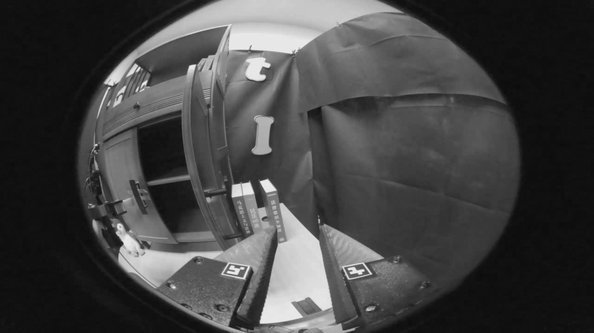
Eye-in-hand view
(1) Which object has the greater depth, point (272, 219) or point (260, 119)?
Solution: point (260, 119)
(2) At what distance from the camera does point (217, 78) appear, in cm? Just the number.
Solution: 32.9
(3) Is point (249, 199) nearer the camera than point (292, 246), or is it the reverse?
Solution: point (249, 199)
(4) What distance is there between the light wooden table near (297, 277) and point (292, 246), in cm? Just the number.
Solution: 13.9
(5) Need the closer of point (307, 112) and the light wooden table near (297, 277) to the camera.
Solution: light wooden table near (297, 277)
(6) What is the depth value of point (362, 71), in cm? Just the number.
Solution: 40.1
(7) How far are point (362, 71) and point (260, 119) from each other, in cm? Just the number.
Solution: 62.5
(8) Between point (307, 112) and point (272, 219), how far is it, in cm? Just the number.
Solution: 76.1
